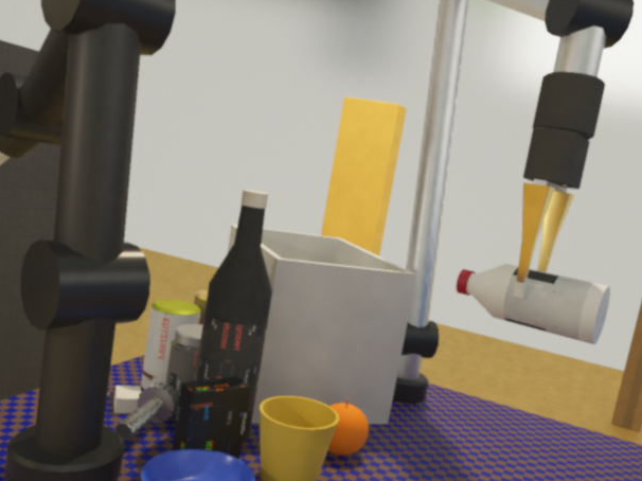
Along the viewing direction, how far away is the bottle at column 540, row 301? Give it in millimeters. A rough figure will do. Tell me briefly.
That's 671 mm.

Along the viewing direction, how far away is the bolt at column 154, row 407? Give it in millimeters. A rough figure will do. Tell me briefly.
That's 753 mm.

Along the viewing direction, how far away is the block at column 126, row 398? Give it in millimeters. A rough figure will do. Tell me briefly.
That's 790 mm.

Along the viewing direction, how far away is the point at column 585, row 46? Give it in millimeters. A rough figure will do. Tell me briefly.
That's 661 mm.

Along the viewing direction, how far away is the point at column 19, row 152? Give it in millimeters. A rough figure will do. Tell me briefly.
That's 867 mm.

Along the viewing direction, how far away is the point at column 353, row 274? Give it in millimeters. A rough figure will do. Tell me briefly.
That's 834 mm.

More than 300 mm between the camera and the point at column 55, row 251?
yes

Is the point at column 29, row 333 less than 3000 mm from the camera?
yes

